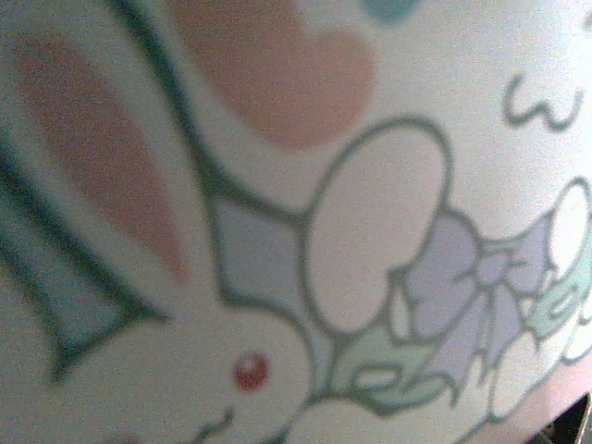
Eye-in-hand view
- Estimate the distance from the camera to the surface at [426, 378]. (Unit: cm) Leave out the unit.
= 3.5
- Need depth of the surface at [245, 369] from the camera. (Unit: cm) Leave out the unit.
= 2.5
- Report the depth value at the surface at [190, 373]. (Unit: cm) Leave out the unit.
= 2.4
